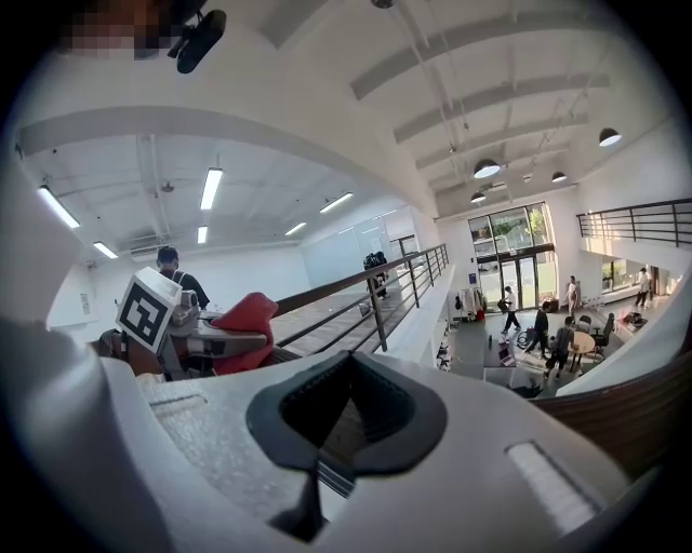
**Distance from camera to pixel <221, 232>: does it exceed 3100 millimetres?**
yes

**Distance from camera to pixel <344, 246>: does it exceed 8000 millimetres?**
no

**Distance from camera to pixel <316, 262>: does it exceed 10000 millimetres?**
no

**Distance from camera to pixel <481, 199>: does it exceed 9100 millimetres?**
no

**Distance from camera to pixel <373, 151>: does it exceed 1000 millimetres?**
yes

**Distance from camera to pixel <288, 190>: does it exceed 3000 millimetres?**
yes

